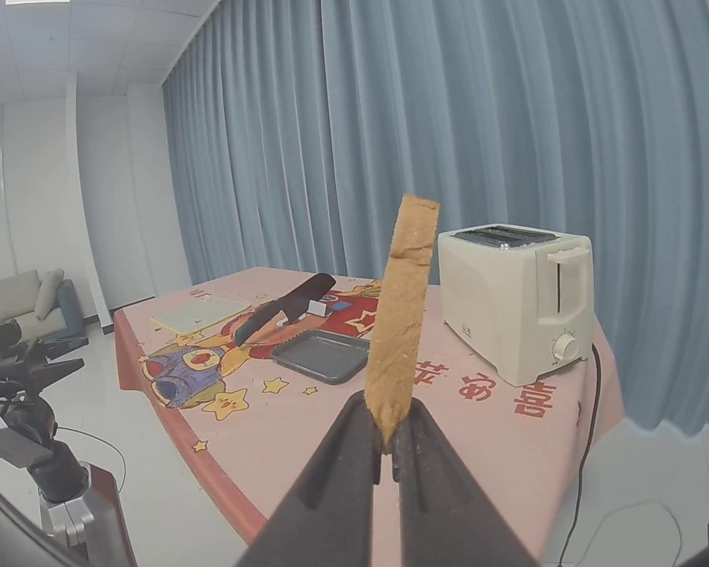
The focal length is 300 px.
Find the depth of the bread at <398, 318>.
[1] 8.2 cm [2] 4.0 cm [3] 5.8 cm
[1] 8.2 cm
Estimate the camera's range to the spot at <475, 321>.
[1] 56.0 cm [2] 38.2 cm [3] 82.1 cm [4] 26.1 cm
[2] 38.2 cm
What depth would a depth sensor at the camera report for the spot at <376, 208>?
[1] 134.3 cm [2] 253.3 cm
[1] 134.3 cm
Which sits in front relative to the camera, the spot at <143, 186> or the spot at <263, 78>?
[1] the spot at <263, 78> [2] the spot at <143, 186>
[1] the spot at <263, 78>
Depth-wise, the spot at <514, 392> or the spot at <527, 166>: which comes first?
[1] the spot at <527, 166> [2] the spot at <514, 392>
[2] the spot at <514, 392>
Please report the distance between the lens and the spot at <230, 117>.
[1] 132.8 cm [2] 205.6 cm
[2] 205.6 cm
